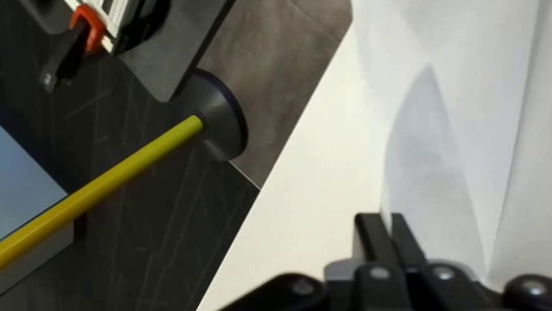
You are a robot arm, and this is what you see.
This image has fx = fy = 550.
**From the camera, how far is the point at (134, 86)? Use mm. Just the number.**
2311

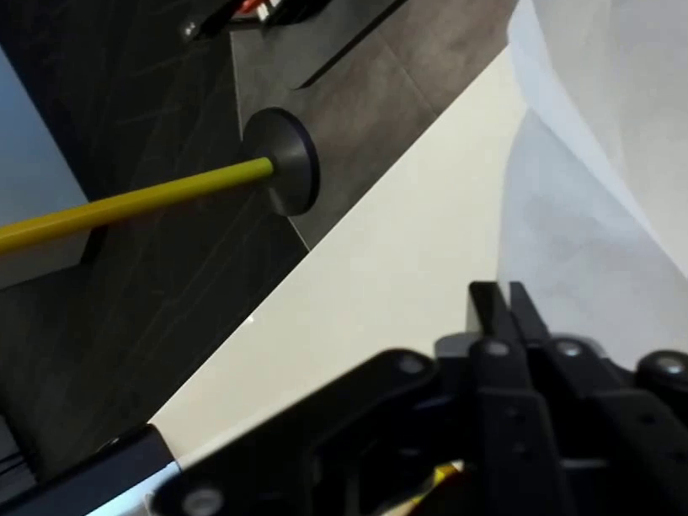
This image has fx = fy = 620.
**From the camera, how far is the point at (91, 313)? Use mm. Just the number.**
4105

